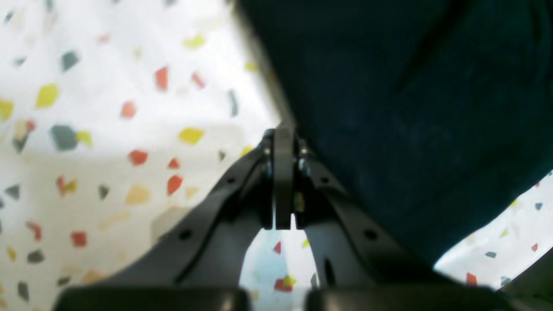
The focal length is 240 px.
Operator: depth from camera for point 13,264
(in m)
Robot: Around 0.118 m
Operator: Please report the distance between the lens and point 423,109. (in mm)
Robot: Around 163 mm
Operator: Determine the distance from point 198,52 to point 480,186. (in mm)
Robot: Around 215 mm
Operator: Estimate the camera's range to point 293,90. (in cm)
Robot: Around 13.6 cm
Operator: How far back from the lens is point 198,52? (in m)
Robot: Around 0.126 m
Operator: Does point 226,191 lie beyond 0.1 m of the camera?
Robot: Nope
